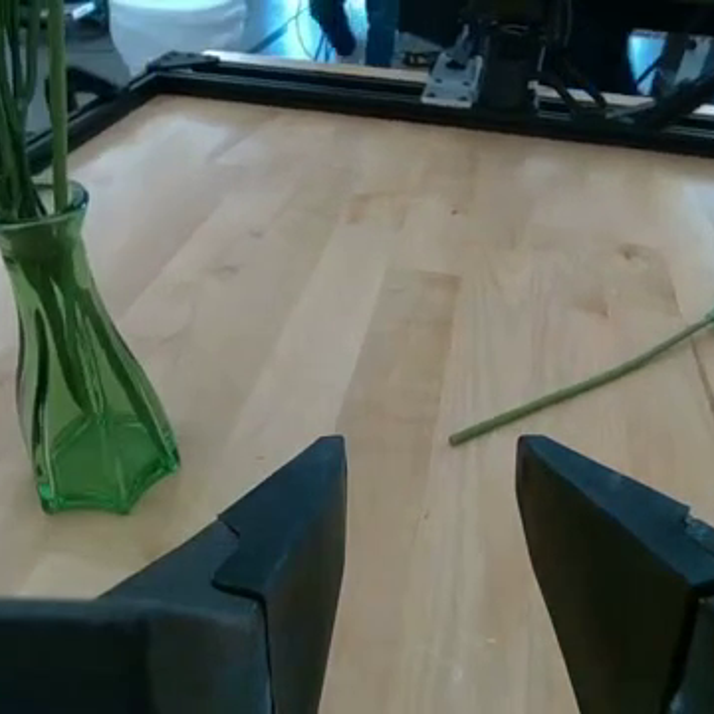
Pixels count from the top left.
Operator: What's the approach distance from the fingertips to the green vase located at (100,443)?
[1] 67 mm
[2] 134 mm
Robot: [2]
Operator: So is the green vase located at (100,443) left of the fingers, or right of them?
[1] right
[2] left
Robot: [2]
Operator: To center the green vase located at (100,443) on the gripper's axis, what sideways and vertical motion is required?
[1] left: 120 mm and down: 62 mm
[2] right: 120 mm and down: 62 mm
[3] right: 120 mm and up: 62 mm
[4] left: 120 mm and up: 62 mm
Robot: [1]
